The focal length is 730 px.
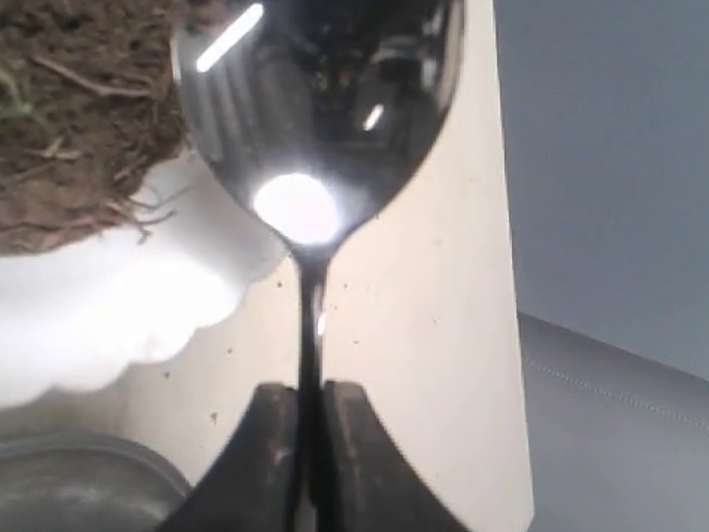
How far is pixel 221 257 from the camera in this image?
0.135 metres

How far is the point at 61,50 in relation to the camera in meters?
0.123

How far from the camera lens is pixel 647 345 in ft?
2.989

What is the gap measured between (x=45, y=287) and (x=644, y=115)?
704mm

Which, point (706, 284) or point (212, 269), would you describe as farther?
point (706, 284)

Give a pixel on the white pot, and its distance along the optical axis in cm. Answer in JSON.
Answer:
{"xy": [63, 316], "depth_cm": 11.5}

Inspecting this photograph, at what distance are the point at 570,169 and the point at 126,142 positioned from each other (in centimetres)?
73.7

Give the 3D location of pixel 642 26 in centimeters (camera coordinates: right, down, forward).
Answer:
(25.6, -21.4, 67.0)

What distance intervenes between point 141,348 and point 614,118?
2.326 feet

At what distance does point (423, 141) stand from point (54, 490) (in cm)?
14.9

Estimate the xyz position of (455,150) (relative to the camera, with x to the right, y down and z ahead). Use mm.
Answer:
(52, -59, 377)

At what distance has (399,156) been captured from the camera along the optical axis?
112 millimetres

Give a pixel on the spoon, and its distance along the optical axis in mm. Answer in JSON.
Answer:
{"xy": [315, 60], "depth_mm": 106}

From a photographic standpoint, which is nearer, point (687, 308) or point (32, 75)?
point (32, 75)

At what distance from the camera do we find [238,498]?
0.269 feet

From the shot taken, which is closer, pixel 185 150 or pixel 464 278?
pixel 185 150

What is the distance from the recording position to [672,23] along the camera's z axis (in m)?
0.654

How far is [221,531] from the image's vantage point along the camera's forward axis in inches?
2.97

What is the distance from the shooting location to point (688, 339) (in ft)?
2.848
